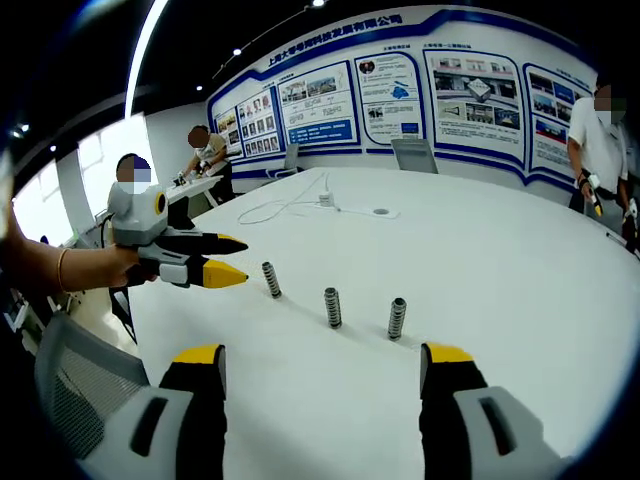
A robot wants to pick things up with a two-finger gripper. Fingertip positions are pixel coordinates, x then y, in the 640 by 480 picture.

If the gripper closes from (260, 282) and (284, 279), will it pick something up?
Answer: Yes

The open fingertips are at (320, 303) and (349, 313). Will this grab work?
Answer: Yes

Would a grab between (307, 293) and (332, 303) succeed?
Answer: No

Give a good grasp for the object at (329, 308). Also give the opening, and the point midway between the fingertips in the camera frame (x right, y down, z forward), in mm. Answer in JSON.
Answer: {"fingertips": [[319, 305], [348, 313]], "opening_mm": 37, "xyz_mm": [11, 71, 233]}

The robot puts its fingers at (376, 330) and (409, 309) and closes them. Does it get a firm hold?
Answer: Yes

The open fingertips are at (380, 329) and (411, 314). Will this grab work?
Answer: Yes

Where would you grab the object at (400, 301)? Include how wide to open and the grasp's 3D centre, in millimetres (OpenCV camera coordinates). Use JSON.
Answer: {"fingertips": [[379, 319], [413, 323]], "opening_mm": 38, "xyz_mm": [77, 78, 204]}

